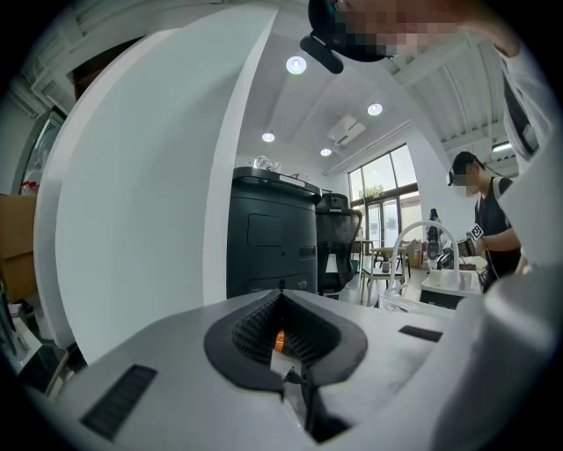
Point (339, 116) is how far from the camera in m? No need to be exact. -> 3.7 m.
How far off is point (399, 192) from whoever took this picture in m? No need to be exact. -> 3.8 m.
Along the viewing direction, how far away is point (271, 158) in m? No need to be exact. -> 5.3 m.
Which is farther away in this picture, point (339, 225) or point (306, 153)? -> Point (306, 153).
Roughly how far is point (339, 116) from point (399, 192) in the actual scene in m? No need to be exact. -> 3.4 m.
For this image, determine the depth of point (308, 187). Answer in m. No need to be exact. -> 0.6 m.
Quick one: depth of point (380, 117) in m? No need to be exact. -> 3.3 m.
